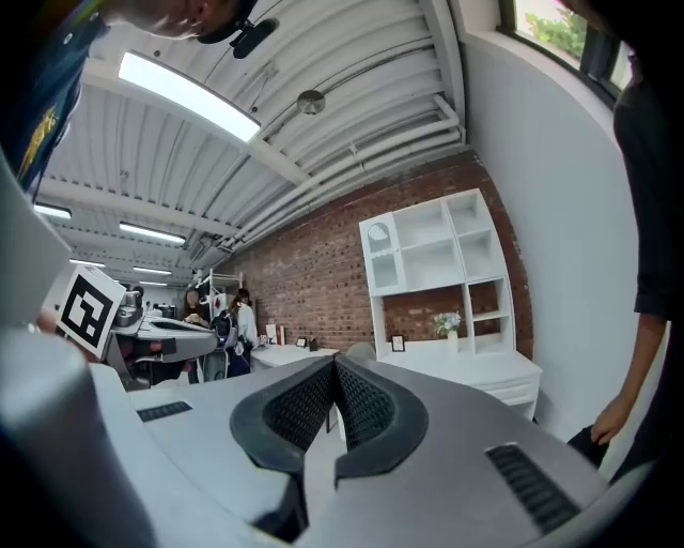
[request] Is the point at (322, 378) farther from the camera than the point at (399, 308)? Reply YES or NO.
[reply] NO
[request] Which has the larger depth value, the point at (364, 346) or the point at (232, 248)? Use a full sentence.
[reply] Of the point at (364, 346) and the point at (232, 248), the one sitting further away is the point at (232, 248).
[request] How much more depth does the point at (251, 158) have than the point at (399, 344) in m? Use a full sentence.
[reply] The distance from the camera to the point at (251, 158) minus the distance to the point at (399, 344) comes out to 0.20 m.
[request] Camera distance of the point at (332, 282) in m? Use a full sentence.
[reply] The camera's distance to the point at (332, 282) comes out to 1.82 m.
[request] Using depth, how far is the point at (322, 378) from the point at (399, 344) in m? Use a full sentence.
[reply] From the point at (322, 378) to the point at (399, 344) it is 1.41 m.
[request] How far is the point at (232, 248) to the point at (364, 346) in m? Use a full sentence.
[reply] The 3D distance between the point at (232, 248) and the point at (364, 346) comes to 2.90 m.
